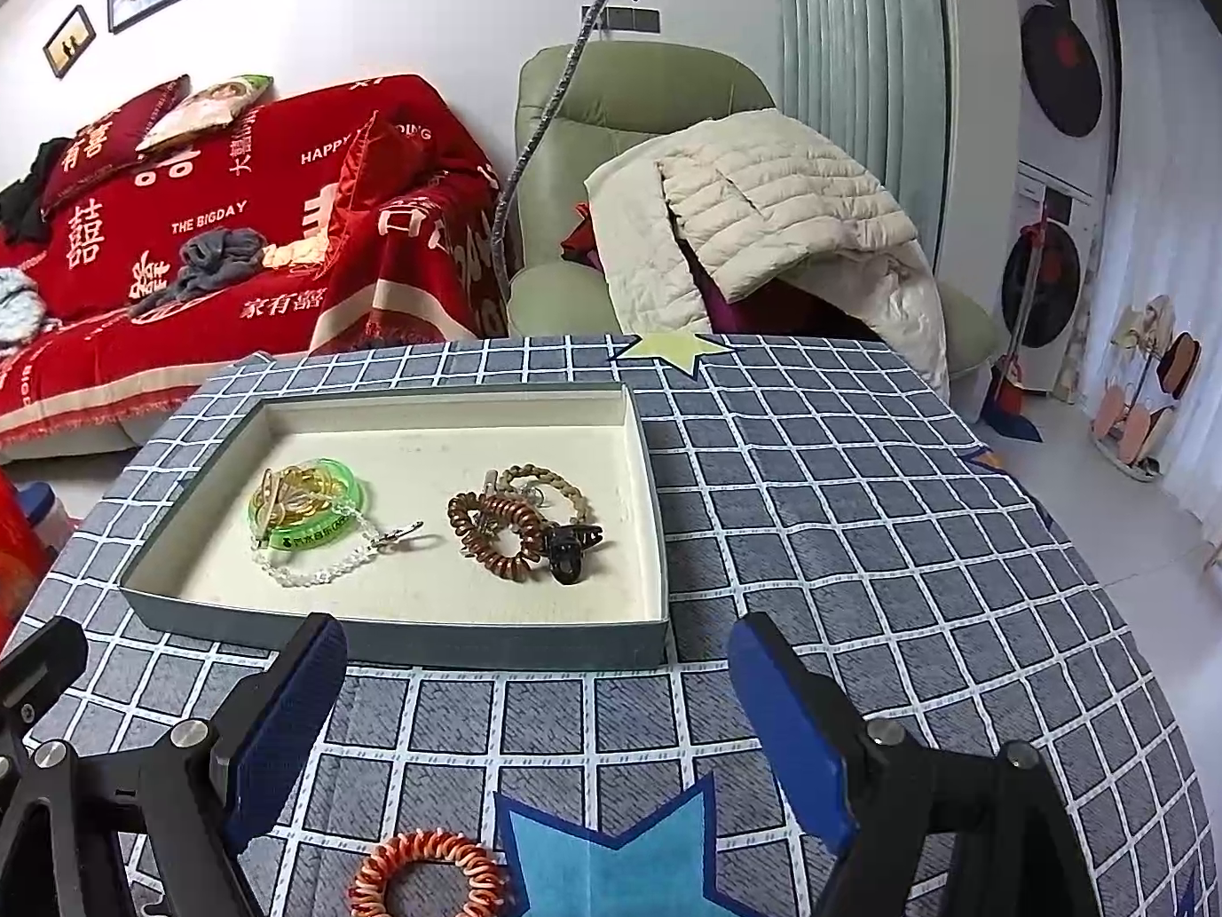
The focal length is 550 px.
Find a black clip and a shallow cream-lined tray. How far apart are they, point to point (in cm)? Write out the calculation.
Black clip: pixel (566, 543), depth ≈ 27.4 cm
Shallow cream-lined tray: pixel (418, 604), depth ≈ 26.8 cm
Gap in the image plane ≈ 8.1 cm
Depth gap = 27.4 − 26.8 = 0.6 cm
Distance = √(gap in the image plane² + depth gap²) = √(8.1² + 0.6²) = 8.1 cm
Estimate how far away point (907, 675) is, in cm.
20.8
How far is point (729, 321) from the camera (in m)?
0.679
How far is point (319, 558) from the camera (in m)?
0.296
